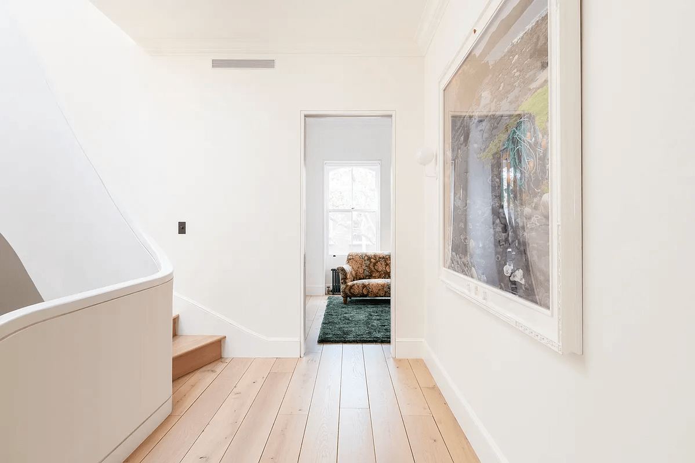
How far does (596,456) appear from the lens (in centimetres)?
100

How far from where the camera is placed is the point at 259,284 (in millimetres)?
3367

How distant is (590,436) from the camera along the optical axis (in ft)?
3.35

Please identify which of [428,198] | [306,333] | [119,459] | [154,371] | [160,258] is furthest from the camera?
[306,333]

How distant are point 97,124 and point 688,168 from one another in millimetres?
3902

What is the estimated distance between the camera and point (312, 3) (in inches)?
109

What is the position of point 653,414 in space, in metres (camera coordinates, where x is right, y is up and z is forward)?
(0.63, -0.38, 0.81)

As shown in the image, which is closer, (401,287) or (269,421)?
(269,421)

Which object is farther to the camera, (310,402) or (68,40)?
(68,40)

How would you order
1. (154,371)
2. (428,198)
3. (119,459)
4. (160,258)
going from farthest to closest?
(428,198) > (160,258) > (154,371) > (119,459)

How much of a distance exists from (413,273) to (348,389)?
1.14m

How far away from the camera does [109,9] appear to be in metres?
2.88

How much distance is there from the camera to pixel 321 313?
16.5ft

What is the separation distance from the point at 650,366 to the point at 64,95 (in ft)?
13.9

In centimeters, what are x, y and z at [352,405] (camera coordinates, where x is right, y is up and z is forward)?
(3, -108, 243)

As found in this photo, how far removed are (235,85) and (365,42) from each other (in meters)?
1.15

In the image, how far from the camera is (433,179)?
3027mm

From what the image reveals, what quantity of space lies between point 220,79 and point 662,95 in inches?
127

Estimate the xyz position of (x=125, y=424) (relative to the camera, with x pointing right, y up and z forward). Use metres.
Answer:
(-1.03, -0.90, 1.83)

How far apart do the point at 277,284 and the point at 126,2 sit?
7.77 feet

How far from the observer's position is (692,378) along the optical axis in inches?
28.3

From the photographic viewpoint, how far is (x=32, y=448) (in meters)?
1.27

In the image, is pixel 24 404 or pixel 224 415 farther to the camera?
pixel 224 415
